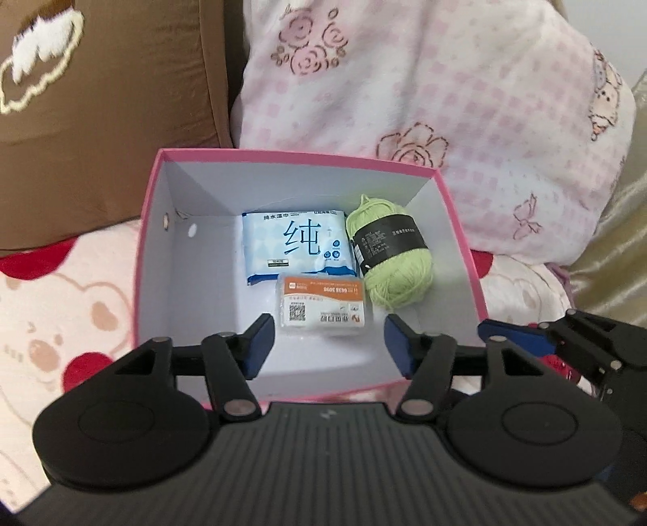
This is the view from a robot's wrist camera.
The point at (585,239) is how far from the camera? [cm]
39.9 cm
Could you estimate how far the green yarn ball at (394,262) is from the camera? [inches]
11.5 in
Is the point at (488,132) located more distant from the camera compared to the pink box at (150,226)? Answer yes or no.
yes
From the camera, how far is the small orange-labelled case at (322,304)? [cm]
28.5 cm
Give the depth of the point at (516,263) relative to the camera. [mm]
434 mm
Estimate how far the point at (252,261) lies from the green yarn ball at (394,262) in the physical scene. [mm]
144 mm
